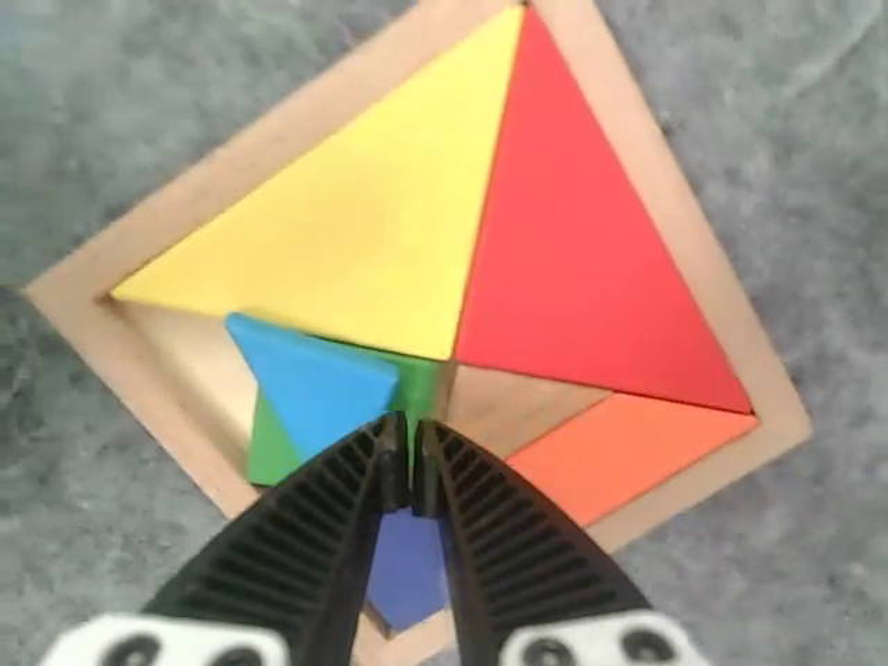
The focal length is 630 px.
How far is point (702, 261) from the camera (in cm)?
12.8
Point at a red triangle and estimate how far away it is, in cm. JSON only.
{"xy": [577, 297], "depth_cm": 12.9}
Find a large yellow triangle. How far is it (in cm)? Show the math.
Location: (350, 246)
Edge pixels: (314, 149), (452, 343)
Span in the image = √((452 - 314)² + (343 - 149)²) = 238 px
Actual span ≈ 4.7 cm
Distance from the camera = focal length × actual span / span in the image = 630 × 4.7 / 238 = 12.4 cm
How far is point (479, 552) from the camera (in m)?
0.091
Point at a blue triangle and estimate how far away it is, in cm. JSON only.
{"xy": [325, 389], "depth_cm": 12.4}
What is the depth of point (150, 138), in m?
0.125
